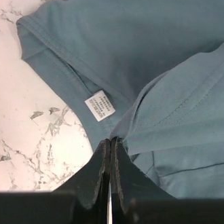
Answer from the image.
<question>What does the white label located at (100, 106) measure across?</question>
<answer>roughly 0.8 in</answer>
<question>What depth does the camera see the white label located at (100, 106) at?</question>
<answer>roughly 10.5 in</answer>
